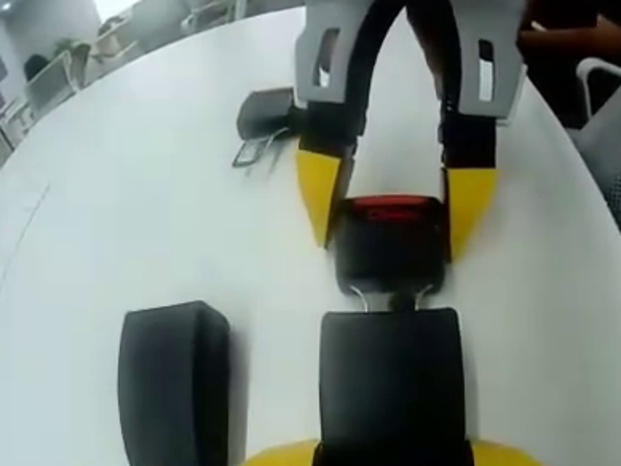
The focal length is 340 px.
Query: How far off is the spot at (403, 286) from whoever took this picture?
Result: 0.139 m
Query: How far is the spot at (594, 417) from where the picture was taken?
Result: 0.093 m
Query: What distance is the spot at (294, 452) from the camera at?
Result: 0.088 m
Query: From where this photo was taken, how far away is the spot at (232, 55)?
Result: 0.411 m
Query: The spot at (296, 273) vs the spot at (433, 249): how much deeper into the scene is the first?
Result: 0.034 m
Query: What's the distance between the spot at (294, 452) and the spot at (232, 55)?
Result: 0.459 m
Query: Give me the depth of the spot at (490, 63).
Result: 0.114 m
